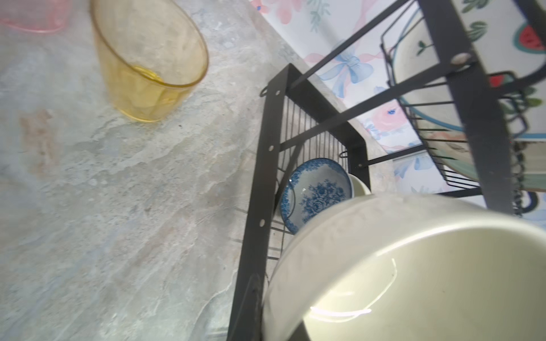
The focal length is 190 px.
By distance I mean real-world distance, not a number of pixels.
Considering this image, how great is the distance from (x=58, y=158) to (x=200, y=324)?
8.00 inches

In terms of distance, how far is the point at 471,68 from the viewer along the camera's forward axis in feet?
0.418

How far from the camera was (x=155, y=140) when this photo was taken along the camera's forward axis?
21.9 cm

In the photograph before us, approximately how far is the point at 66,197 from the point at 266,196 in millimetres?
185

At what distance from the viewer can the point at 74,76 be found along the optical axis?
0.605ft

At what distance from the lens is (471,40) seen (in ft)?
0.439

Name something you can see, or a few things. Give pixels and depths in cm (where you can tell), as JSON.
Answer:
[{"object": "translucent amber tumbler", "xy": [148, 62]}, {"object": "glossy white ceramic bowl", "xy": [414, 280], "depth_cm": 11.3}]

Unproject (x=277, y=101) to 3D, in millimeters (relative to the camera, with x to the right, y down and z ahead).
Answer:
(14, -105, 290)

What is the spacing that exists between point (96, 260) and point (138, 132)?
0.121 meters

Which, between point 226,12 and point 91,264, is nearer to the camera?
point 91,264

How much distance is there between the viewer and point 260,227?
22.3 cm

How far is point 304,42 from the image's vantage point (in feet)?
1.598

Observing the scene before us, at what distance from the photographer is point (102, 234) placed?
0.173 meters

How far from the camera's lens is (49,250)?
0.495 ft

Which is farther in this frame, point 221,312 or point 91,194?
point 221,312

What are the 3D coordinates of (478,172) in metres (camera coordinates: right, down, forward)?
(0.122, -0.001, 0.111)

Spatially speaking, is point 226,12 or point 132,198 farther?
point 226,12

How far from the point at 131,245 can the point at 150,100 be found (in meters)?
0.129
